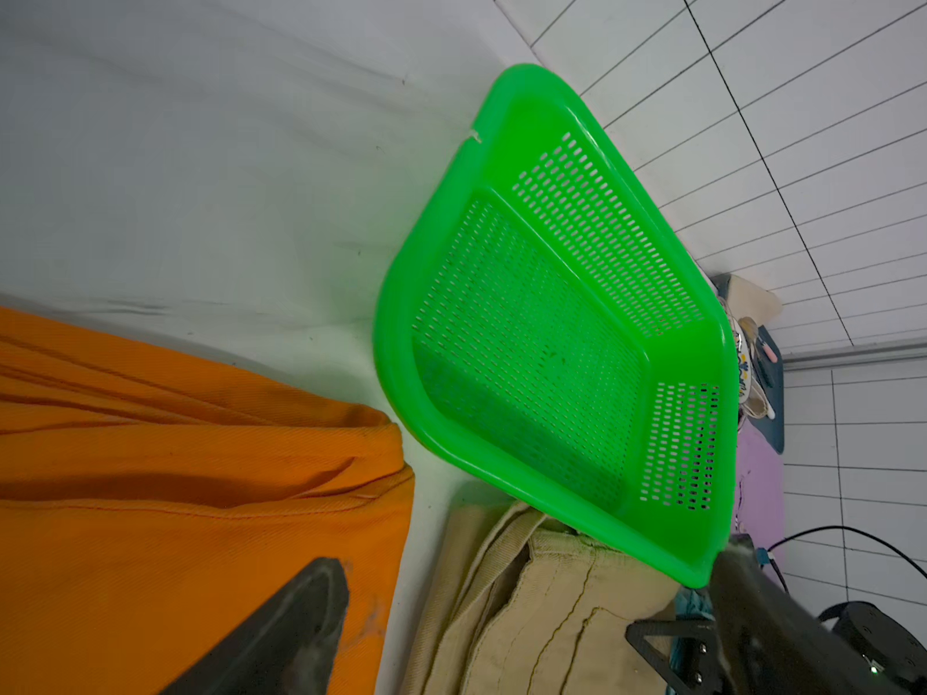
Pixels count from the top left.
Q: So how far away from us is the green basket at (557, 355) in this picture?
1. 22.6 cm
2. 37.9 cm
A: 2. 37.9 cm
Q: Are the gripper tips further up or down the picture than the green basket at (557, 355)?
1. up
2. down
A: 2. down
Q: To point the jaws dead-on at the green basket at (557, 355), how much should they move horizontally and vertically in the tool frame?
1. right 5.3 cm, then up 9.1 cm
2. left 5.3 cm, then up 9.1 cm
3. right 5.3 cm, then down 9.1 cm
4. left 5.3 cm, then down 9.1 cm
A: 3. right 5.3 cm, then down 9.1 cm
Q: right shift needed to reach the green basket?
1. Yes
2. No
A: 1. Yes
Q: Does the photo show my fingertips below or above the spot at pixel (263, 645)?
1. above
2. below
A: 1. above
